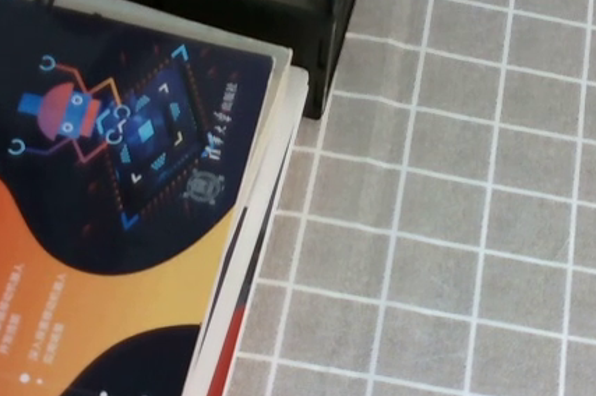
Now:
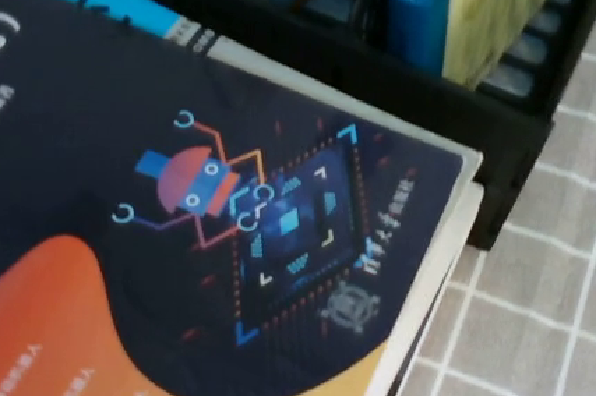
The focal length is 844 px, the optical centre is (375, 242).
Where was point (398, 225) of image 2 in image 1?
[230, 119]
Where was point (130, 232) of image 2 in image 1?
[25, 160]
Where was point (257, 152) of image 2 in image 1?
[110, 80]
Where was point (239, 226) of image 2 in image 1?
[108, 141]
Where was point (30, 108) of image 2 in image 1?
out of view
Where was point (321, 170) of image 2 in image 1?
[164, 86]
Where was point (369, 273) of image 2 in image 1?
[213, 160]
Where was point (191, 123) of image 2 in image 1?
[54, 65]
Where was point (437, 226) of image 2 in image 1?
[260, 114]
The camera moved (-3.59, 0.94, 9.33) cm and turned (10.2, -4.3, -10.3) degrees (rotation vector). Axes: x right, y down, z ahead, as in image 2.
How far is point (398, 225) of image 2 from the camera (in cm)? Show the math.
In image 1: (230, 119)
Lens distortion: small
Without the rotation = (230, 119) rotated by (-10.2, 4.3, 10.3) degrees = (306, 252)
Disparity in x = 306 - 398 = -92 px
Pixels from centre = 306 - 375 = -69 px
Depth = (focal length × move right - pixels from centre × move ahead) / disparity = (844 × (-3.59) - (-69) × 9.33) / (-92) = (-3029.96 - (-643.77)) / (-92) = -2386.19 / (-92) = 25.9 cm
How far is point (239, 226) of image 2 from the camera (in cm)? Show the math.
In image 1: (108, 141)
Lens distortion: small
Without the rotation = (108, 141) rotated by (-10.2, 4.3, 10.3) degrees = (187, 252)
Disparity in x = 187 - 239 = -52 px
Pixels from centre = 187 - 375 = -188 px
Depth = (focal length × move right - pixels from centre × move ahead) / disparity = (844 × (-3.59) - (-188) × 9.33) / (-52) = (-3029.96 - (-1754.04)) / (-52) = -1275.92 / (-52) = 24.5 cm
